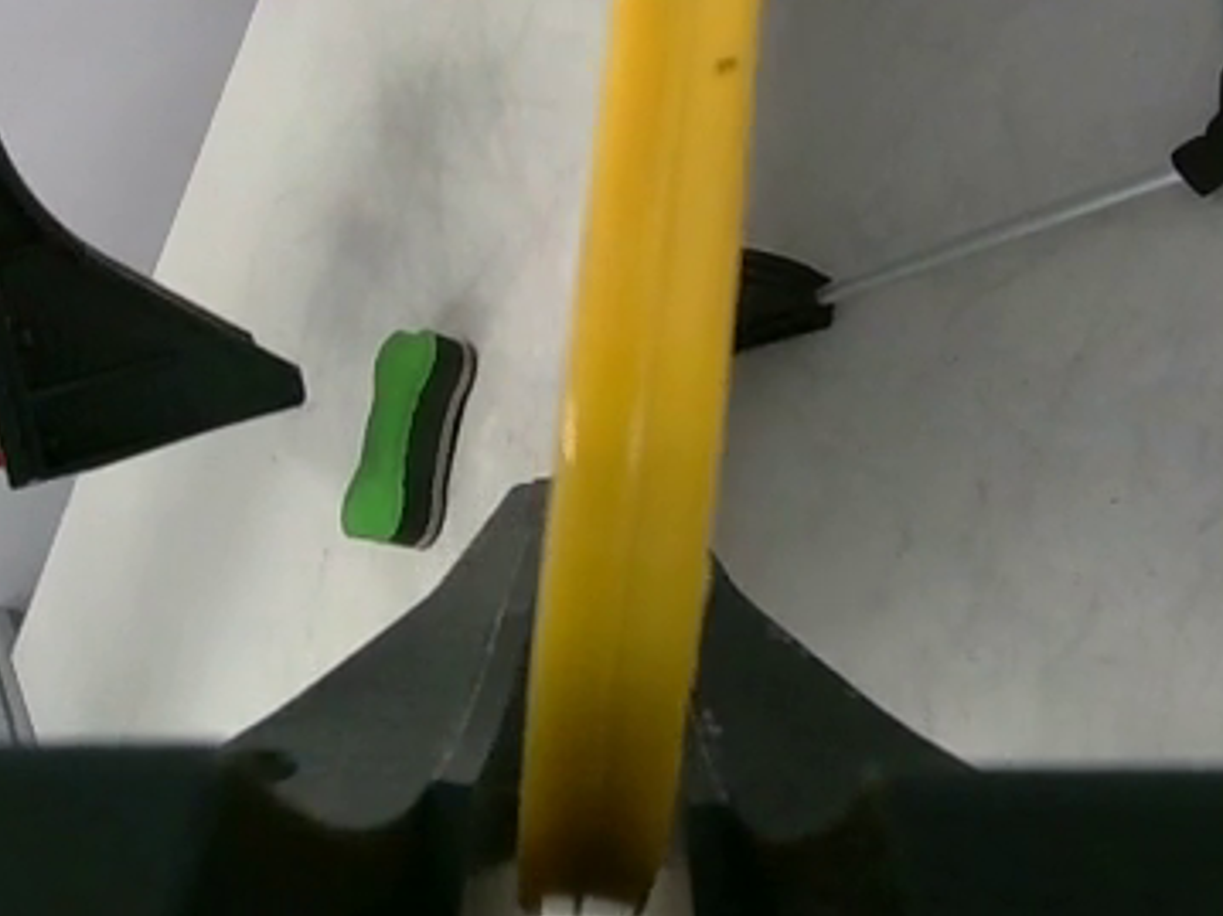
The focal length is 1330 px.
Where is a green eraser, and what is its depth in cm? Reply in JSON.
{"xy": [424, 369], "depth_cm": 43.7}
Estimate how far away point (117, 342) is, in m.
0.370
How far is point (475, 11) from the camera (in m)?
0.517
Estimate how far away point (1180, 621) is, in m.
0.230
